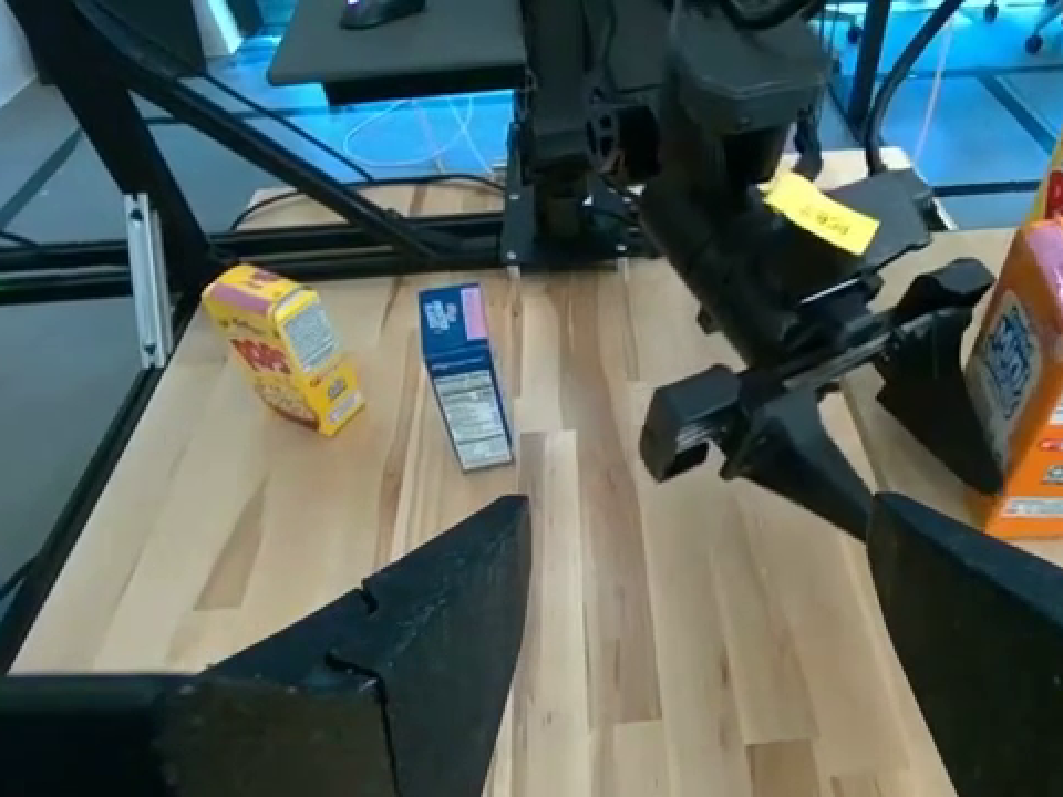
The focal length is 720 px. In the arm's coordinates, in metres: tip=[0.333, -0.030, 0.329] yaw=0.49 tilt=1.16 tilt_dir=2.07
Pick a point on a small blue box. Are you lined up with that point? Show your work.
Small blue box: at (457, 350)
Going straight down, the gripper lands: below the picture
Offset right in the picture ≈ -0.134 m
Offset up in the picture ≈ 0.287 m
Picture right, in the arm's axes = (cos(yaw), sin(yaw)) = (cos(0.49), sin(0.49)) = (0.882, 0.471)
Picture up, in the arm's axes = (-sin(yaw), cos(yaw)) = (-0.471, 0.882)
Move = offset right × picture right + offset up × picture up = -0.134 × (0.882, 0.471) + 0.287 × (-0.471, 0.882) = (-0.253, 0.190) m
Target = tip + move = (0.333, -0.030) + (-0.253, 0.190) = (0.080, 0.160) m
Length of the move = √((-0.253)² + 0.190²) = 0.316 m
Lined up (within 0.02 m)? 0.316 ≥ 0.02, so no
